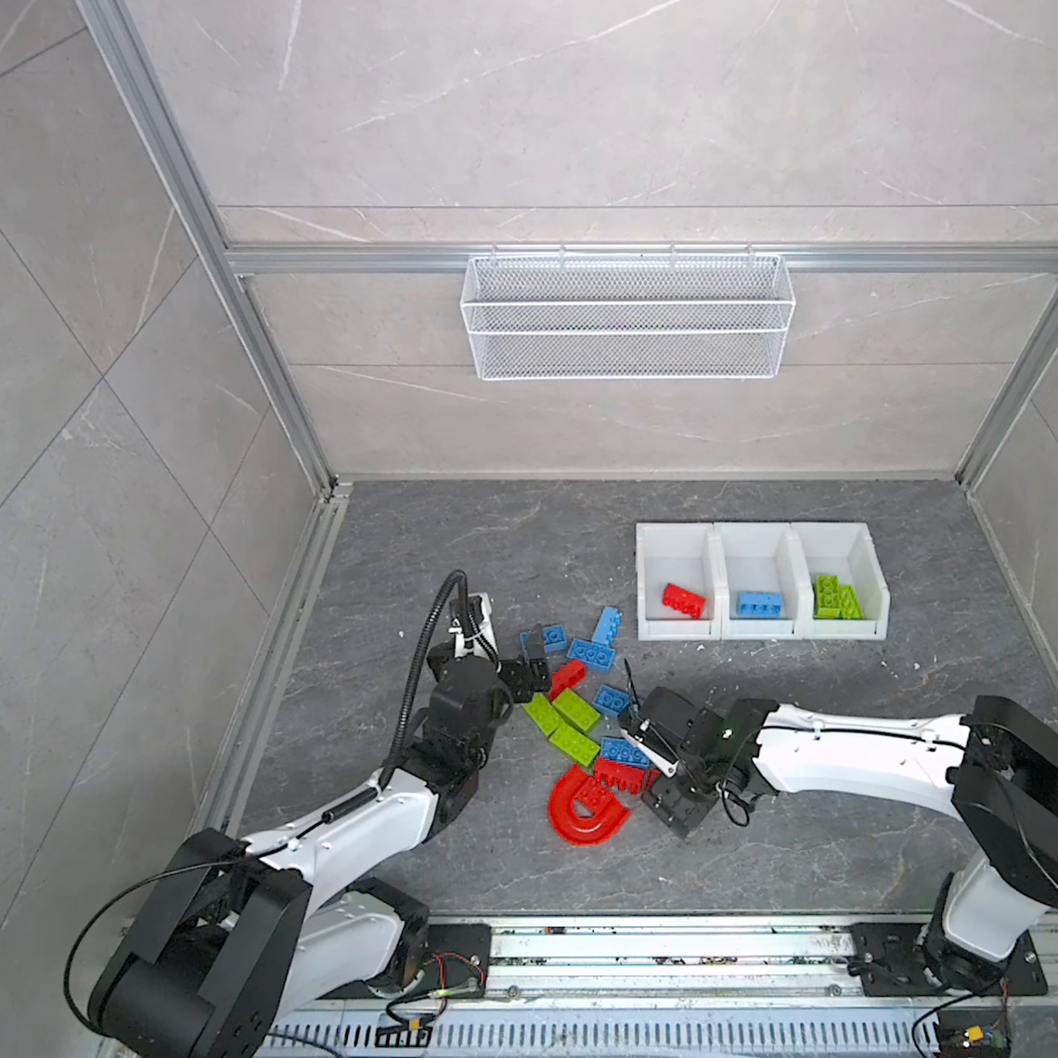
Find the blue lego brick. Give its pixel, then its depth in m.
(750, 603), 1.036 m
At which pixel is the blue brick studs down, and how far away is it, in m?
(599, 658), 0.976 m
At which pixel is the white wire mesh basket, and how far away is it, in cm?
(746, 325), 90.1 cm
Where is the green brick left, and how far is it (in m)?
(539, 709), 0.936 m
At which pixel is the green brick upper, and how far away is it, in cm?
(576, 711), 92.9 cm
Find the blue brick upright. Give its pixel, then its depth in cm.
(608, 628), 99.9 cm
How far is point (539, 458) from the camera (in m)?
1.251
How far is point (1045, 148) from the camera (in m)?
0.846
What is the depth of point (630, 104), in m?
0.797
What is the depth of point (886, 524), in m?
1.172
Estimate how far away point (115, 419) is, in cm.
76.2
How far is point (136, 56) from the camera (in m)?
0.748
